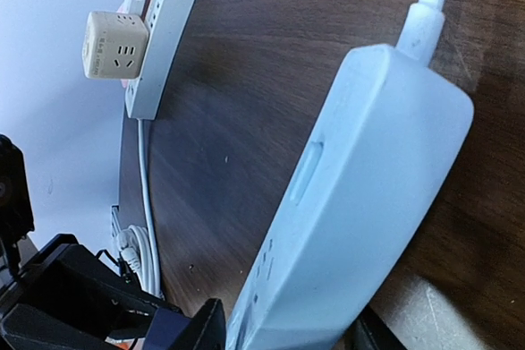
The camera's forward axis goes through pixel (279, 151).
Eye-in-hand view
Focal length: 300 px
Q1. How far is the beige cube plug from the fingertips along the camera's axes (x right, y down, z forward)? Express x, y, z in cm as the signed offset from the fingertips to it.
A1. (-15.4, -16.1, 14.8)

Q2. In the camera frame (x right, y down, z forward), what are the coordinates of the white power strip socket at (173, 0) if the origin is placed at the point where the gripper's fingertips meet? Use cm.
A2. (-10.1, -19.5, 15.6)

